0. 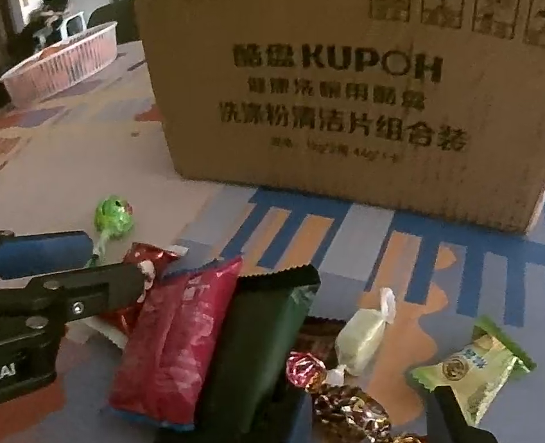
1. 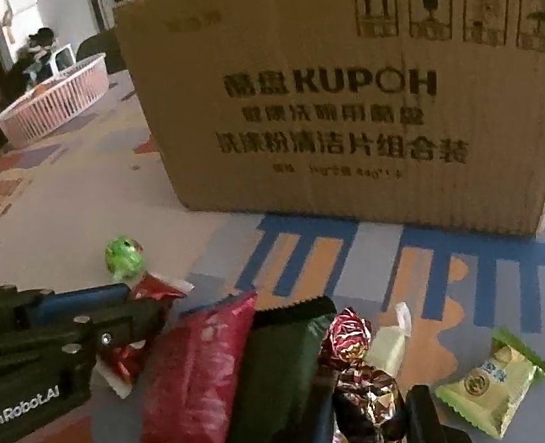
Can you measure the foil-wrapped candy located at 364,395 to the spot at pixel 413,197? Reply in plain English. The distance is about 12.8 cm.
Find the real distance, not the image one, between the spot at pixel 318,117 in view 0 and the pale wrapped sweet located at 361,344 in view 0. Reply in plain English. Approximately 11.6 cm.
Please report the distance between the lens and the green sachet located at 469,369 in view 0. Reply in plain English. It's roughly 12.2 cm from the lens.
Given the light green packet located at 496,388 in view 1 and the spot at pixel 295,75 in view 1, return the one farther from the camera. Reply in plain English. The spot at pixel 295,75 in view 1 sits farther back.
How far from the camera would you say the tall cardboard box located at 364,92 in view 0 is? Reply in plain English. I'd say 17.7 cm.
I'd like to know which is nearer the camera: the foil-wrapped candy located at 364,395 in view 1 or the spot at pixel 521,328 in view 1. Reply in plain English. Should be the foil-wrapped candy located at 364,395 in view 1.
